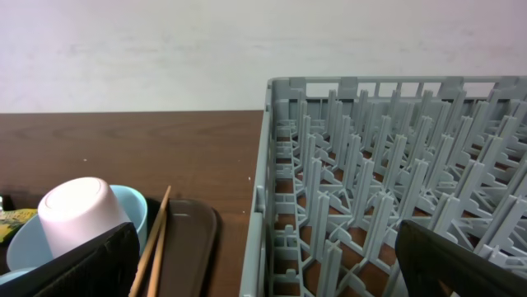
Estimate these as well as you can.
<question>What's the lateral misalignment of the cup at pixel (81, 211) relative to the jaws?</question>
<answer>Left by 0.156m.</answer>
<question>How far across, left or right, is the yellow-green packet at pixel (13, 219) from the jaws?</question>
<answer>Left by 0.296m.</answer>
<question>In the direction the gripper is pointing, how far off is the yellow-green packet at pixel (13, 219)?</question>
<answer>0.178m.</answer>
<question>What advance is still needed to bring the fingertips level with the cup at pixel (81, 211)?</question>
<answer>0.112m.</answer>
